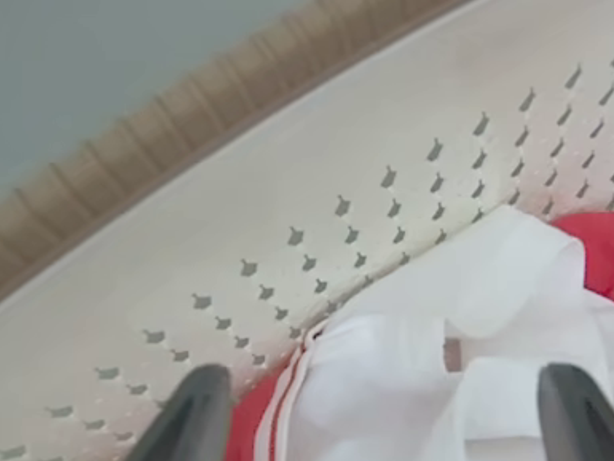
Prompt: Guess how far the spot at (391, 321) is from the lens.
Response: 0.200 metres

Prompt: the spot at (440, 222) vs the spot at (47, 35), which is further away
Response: the spot at (47, 35)

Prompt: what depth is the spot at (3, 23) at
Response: 0.317 metres

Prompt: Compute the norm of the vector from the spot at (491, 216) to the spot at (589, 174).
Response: 0.031 metres

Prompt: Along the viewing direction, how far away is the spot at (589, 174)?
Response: 0.216 metres

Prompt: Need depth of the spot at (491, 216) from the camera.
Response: 0.213 metres

